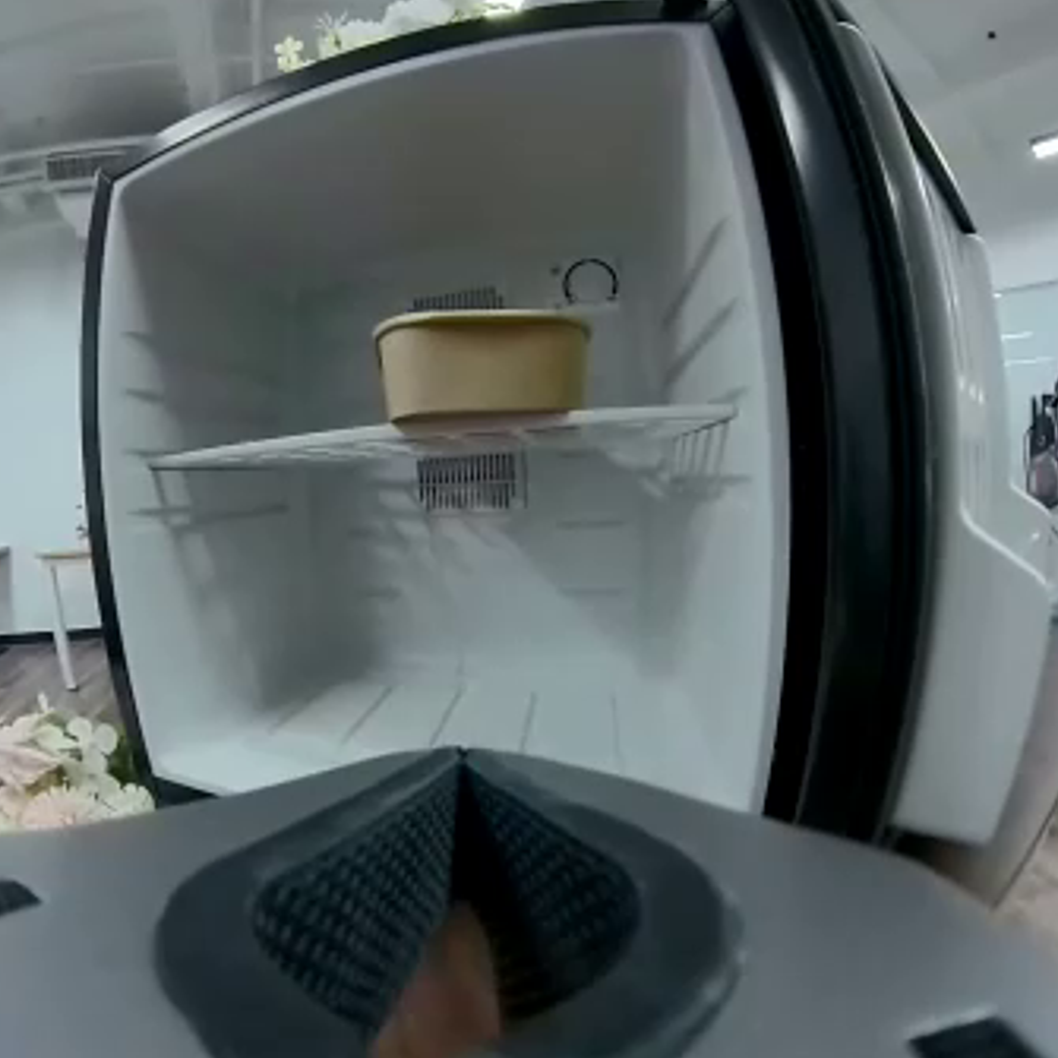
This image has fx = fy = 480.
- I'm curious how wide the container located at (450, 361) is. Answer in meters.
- 0.047 meters
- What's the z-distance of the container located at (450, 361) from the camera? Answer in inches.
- 8.5 inches
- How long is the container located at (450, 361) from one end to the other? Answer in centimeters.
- 10.1 centimeters
